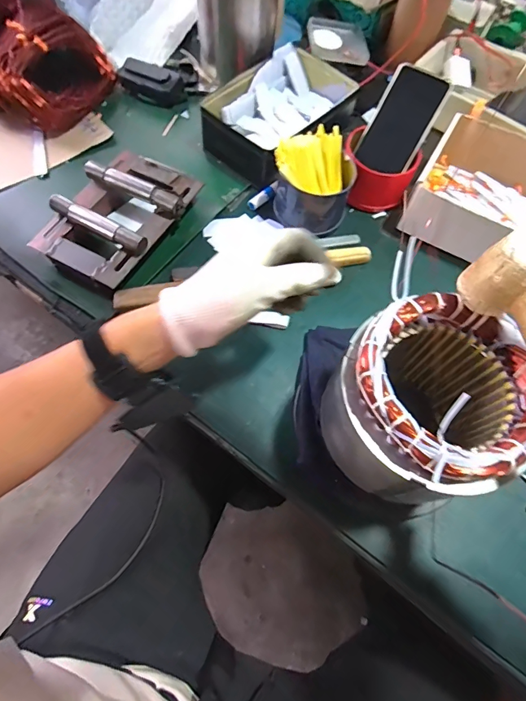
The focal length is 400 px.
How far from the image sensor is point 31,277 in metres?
0.506

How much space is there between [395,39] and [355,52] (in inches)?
3.61

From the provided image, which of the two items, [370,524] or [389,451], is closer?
[389,451]

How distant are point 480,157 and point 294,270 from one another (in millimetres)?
470

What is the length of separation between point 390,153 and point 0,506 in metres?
1.237

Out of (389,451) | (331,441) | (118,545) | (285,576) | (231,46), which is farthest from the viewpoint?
(285,576)

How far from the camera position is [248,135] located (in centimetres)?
59.4

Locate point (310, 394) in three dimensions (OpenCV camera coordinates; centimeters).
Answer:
(5.2, 4.8, 43.7)

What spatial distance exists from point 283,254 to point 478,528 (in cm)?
34.5

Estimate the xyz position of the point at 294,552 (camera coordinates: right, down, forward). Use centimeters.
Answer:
(8.5, 54.5, 107.2)

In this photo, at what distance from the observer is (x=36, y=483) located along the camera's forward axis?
1.109 metres

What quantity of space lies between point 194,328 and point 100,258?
0.246m

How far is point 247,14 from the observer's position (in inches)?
23.55

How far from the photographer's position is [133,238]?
1.566ft

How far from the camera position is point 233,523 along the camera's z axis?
1091 mm

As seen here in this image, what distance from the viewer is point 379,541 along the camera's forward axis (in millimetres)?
401

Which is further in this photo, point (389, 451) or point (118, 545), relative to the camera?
point (118, 545)

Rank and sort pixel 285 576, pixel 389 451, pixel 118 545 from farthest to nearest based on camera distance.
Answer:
1. pixel 285 576
2. pixel 118 545
3. pixel 389 451

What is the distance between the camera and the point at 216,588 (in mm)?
1034

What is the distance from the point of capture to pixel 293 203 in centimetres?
52.6

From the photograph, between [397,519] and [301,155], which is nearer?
[397,519]

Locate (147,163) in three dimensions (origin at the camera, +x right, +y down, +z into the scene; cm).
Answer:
(-15.9, -25.7, 54.6)

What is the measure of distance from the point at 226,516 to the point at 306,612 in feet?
1.035
